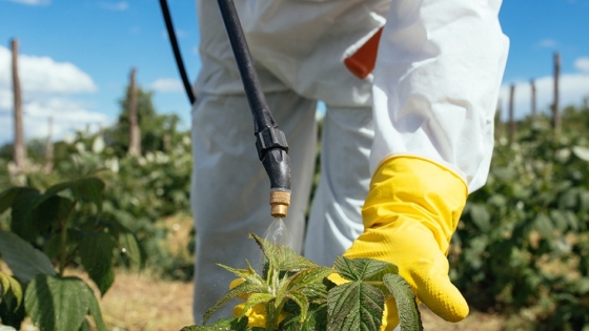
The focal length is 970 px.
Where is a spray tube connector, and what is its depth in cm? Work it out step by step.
Pixel: (276, 167)
Endpoints: (269, 127), (283, 216)
Size in the image = sqrt((283 - 269)^2 + (216 - 127)^2) = 90 px
Real size ≈ 10.4 cm
Depth = focal length * real size / size in the image = 970 * 10.4 / 90 = 112.1 cm
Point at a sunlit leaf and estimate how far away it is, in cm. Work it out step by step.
Pixel: (98, 259)
Endpoints: (94, 233), (103, 294)
Size in the image = sqrt((103 - 94)^2 + (294 - 233)^2) = 62 px
Real size ≈ 9.1 cm
Depth = focal length * real size / size in the image = 970 * 9.1 / 62 = 142.4 cm
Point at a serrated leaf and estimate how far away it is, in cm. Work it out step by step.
Pixel: (282, 256)
Endpoints: (249, 234), (316, 266)
Size in the image = sqrt((316 - 249)^2 + (266 - 234)^2) = 74 px
Real size ≈ 8.1 cm
Depth = focal length * real size / size in the image = 970 * 8.1 / 74 = 106.2 cm
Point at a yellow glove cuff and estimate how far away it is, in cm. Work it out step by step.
Pixel: (415, 195)
Endpoints: (370, 187), (463, 205)
Size in the image = sqrt((463 - 370)^2 + (205 - 187)^2) = 95 px
Real size ≈ 11.9 cm
Depth = focal length * real size / size in the image = 970 * 11.9 / 95 = 121.5 cm
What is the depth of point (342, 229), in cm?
159.1
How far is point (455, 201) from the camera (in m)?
1.239
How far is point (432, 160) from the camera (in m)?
1.235
